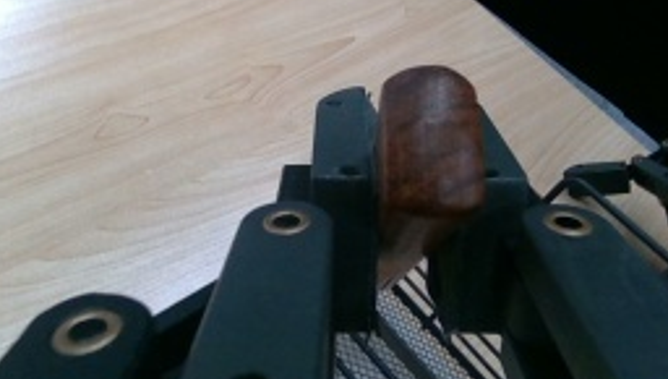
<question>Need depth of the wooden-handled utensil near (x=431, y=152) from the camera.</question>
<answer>7.6 cm</answer>
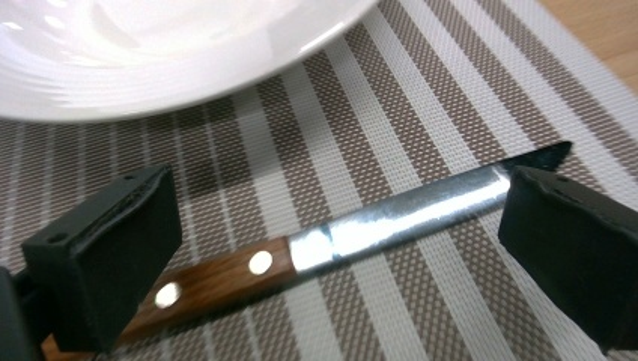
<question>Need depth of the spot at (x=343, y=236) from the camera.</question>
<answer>10.6 cm</answer>
